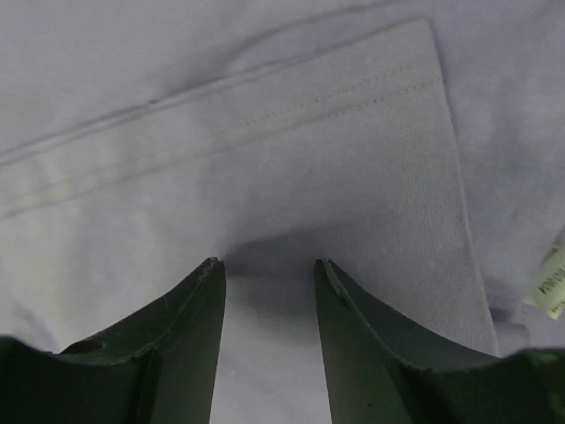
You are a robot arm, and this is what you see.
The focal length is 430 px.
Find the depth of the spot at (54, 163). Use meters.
about 0.183 meters

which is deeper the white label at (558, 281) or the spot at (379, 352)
the white label at (558, 281)

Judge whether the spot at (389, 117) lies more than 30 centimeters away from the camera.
no

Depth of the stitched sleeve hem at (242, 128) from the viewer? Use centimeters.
about 16.4 centimeters

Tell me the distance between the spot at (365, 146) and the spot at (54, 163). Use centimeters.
about 13.2 centimeters

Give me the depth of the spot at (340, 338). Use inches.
about 4.0 inches

